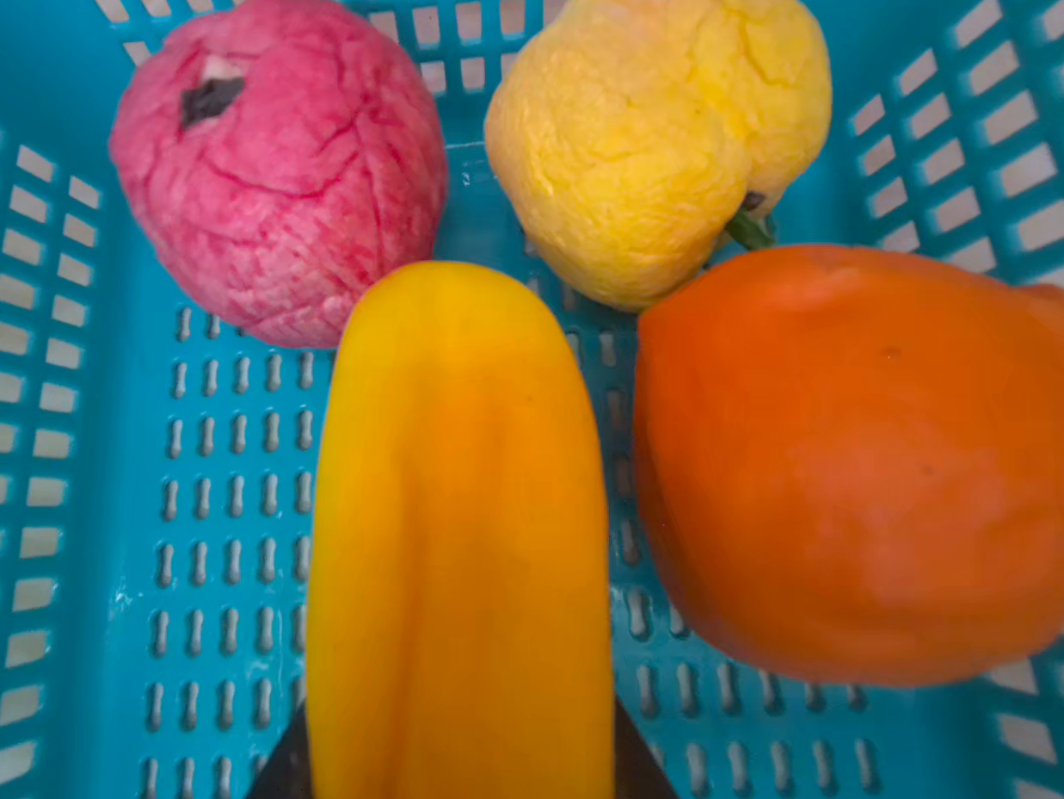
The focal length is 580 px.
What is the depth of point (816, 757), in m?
0.127
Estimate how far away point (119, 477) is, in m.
0.152
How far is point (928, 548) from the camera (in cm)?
7.7
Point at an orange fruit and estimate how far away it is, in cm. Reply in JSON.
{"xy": [874, 461], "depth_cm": 7.9}
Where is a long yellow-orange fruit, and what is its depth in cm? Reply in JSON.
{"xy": [457, 540], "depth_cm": 7.5}
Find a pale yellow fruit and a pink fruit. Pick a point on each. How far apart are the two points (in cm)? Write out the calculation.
Pale yellow fruit: at (650, 111), depth ≈ 10.5 cm
Pink fruit: at (278, 165), depth ≈ 11.0 cm
Gap across the image ≈ 6.9 cm
Depth gap = 11.0 - 10.5 = 0.5 cm
Distance = sqrt(gap across the image^2 + depth gap^2) = sqrt(6.9^2 + 0.5^2) = 6.9 cm
